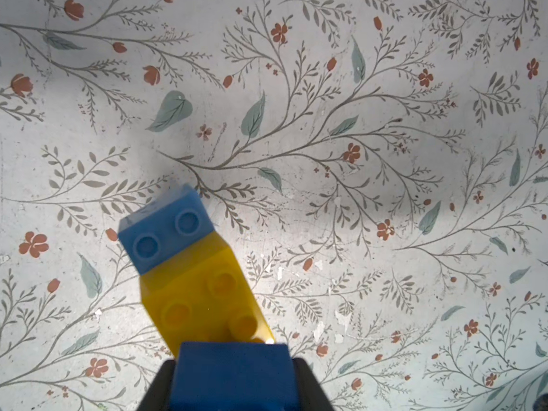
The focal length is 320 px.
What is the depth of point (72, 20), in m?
0.194
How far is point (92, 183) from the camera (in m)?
0.212
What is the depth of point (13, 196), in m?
0.200
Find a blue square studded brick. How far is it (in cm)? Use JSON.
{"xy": [162, 228], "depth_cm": 11.1}
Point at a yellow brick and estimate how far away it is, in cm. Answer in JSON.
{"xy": [200, 305], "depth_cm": 10.0}
